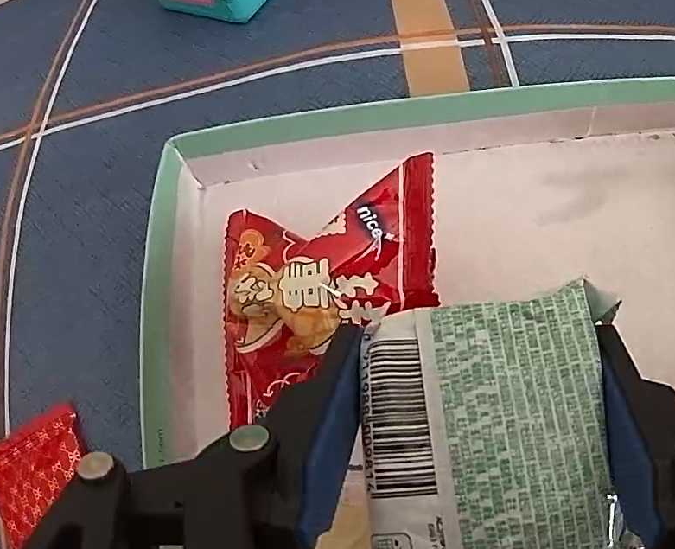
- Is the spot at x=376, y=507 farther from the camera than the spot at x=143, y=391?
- no
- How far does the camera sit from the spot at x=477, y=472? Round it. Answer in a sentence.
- The camera's distance to the spot at x=477, y=472 comes out to 9 centimeters.
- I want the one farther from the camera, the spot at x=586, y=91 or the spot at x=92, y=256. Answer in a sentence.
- Of the spot at x=586, y=91 and the spot at x=92, y=256, the one farther from the camera is the spot at x=92, y=256.
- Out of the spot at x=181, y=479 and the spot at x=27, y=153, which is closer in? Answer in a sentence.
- Between the spot at x=27, y=153 and the spot at x=181, y=479, the nearer to the camera turns out to be the spot at x=181, y=479.
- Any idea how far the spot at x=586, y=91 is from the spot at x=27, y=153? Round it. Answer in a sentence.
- A straight line from the spot at x=586, y=91 to the spot at x=27, y=153 would be 27 centimeters long.
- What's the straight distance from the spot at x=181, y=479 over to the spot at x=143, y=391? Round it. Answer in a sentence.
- distance from the spot at x=181, y=479 to the spot at x=143, y=391 is roughly 8 centimeters
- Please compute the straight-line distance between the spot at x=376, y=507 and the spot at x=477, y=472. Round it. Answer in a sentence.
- Taking depth into account, the spot at x=376, y=507 and the spot at x=477, y=472 are 2 centimeters apart.
